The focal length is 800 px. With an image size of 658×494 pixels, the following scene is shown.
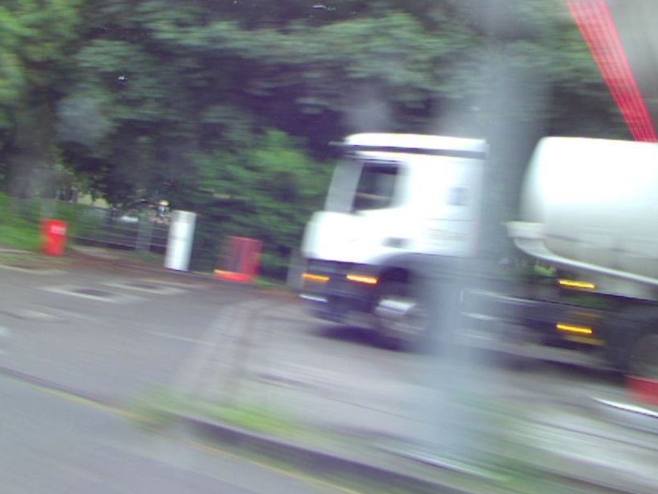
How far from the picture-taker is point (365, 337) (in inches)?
489

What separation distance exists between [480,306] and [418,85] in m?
14.9

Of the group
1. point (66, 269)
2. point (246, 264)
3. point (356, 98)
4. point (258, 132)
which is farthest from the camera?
point (258, 132)

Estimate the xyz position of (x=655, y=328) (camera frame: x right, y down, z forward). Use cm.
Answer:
(427, 102, 1062)

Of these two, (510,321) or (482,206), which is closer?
(482,206)

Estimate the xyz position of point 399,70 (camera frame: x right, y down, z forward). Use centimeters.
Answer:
(163, -391, 1836)

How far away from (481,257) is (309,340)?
253 inches

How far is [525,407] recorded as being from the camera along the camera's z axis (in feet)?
27.3

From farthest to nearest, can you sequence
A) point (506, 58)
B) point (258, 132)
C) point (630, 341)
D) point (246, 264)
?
point (258, 132), point (246, 264), point (630, 341), point (506, 58)

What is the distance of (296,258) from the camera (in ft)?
61.8

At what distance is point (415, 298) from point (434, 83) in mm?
10906

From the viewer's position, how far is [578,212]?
11.2 metres

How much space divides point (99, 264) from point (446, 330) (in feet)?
49.7

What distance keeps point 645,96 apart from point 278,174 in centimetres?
806

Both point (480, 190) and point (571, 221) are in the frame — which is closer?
point (480, 190)

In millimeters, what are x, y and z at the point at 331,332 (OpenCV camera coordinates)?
(35, 1248, 12227)

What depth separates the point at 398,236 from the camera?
11534mm

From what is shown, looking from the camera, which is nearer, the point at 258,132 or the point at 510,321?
the point at 510,321

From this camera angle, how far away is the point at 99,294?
1303 cm

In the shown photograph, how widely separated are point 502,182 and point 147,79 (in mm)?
15294

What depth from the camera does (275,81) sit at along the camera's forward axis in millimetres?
22589

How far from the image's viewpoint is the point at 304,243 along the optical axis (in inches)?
751

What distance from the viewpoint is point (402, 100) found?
2034 cm
